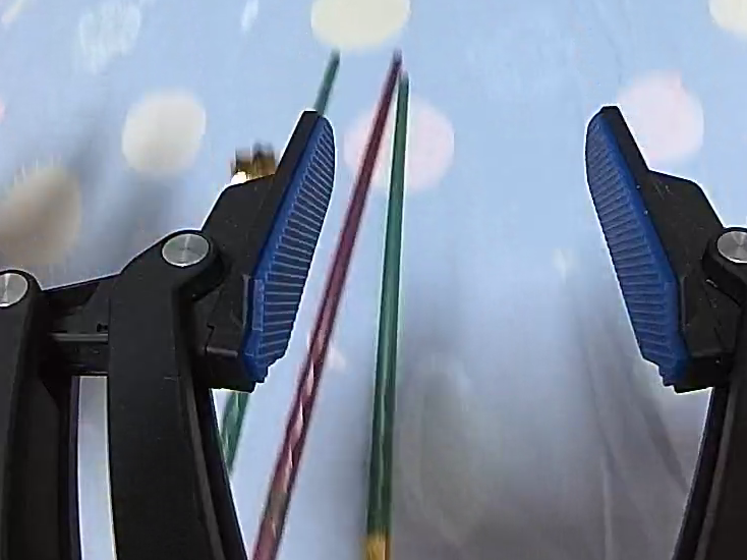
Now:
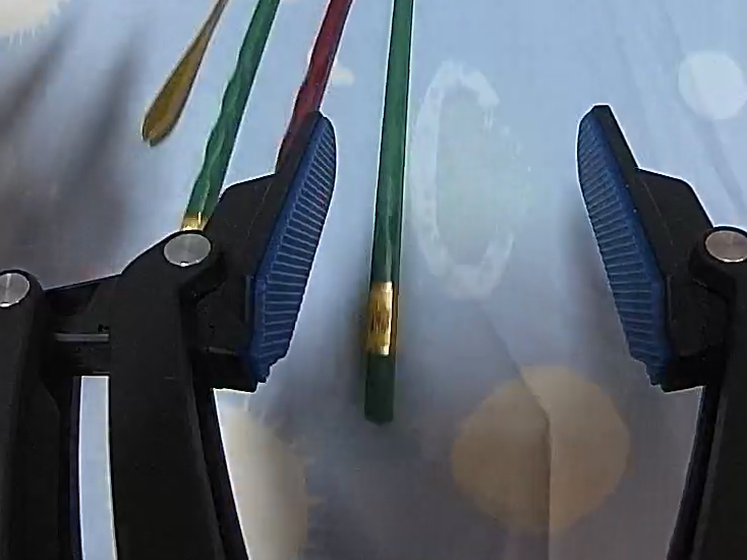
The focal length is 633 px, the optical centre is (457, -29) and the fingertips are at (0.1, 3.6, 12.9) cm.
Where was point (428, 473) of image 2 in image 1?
out of view
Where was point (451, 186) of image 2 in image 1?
[434, 461]
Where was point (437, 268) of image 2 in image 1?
[424, 522]
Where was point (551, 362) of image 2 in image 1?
out of view
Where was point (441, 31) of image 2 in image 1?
[423, 321]
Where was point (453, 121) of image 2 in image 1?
[435, 408]
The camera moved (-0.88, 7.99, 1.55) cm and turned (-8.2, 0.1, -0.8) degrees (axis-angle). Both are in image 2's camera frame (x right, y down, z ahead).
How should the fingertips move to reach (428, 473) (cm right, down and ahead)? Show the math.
Match in image 1: out of view, so can't triangulate
Estimated depth ≈ 12.6 cm
Right of the camera ≈ -0.7 cm
Down from the camera ≈ 13.1 cm
From the fingertips = (right, down, depth) - fingertips = (-0.7, 13.1, 12.6) - (0.1, 3.6, 12.9) = (-0.8, 9.5, -0.3) cm
Between the fingers? no
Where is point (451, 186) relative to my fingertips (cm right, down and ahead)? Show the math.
Match in image 1: (434, 461)
Lens distortion: too large to triangulate
Estimated depth ≈ 17.7 cm
Right of the camera ≈ -0.2 cm
Down from the camera ≈ 6.3 cm
From the fingertips = (right, down, depth) - fingertips = (-0.2, 6.3, 17.7) - (0.1, 3.6, 12.9) = (-0.3, 2.7, 4.8) cm
Between the fingers? no
